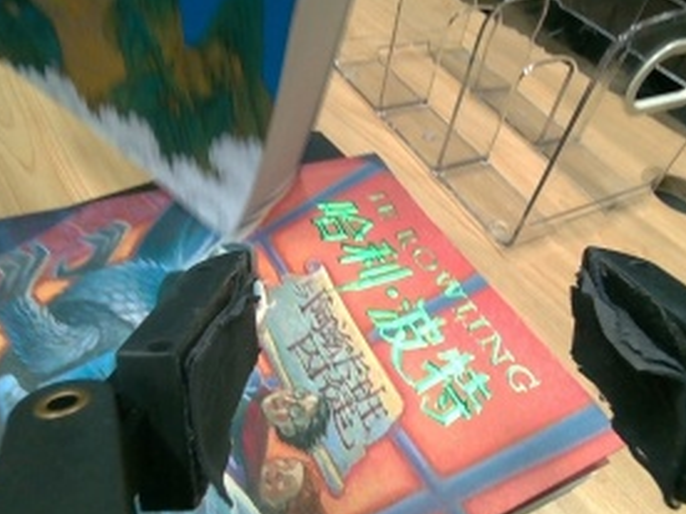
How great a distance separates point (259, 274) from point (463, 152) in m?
0.24

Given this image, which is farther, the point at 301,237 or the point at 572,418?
the point at 301,237

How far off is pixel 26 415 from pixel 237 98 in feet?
0.47

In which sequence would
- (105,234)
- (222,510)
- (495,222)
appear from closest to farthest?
(222,510) < (105,234) < (495,222)

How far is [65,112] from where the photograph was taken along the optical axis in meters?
0.37

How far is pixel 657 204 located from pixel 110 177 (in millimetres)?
376

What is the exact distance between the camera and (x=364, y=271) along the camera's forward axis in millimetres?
207

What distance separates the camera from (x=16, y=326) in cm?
17.7

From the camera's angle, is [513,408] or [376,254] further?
[376,254]

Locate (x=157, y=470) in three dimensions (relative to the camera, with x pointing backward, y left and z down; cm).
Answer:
(-6.9, 2.3, 2.7)

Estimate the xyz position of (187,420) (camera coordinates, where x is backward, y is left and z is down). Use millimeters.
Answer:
(-68, 19, 20)

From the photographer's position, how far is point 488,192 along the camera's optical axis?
1.209 ft

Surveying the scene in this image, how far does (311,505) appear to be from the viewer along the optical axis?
5.88 inches

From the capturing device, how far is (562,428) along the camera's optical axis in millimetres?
165

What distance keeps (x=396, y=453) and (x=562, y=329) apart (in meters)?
0.17

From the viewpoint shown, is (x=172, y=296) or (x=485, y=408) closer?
(x=172, y=296)

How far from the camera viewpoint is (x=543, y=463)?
0.16m

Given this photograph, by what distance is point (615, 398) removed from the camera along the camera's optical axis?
8.1 centimetres

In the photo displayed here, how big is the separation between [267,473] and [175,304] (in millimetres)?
93

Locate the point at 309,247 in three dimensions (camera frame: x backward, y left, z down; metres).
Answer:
(-0.214, 0.013, -0.004)

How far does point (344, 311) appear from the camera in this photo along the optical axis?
0.634 ft

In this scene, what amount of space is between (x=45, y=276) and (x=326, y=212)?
106mm

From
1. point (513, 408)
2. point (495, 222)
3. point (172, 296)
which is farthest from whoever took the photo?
point (495, 222)
